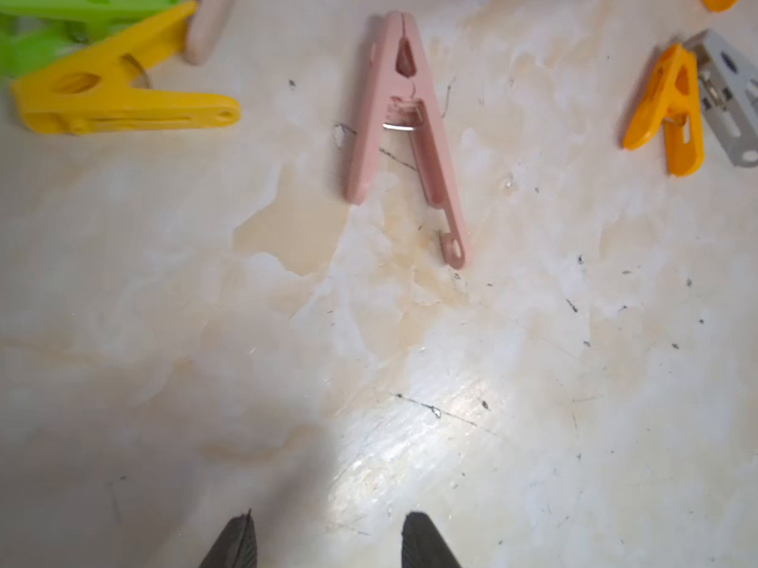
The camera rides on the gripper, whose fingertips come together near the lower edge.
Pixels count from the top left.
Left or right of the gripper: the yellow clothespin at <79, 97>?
left
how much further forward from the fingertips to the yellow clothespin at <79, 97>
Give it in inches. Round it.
about 2 in
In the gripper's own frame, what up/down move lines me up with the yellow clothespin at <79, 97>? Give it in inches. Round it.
3 in up
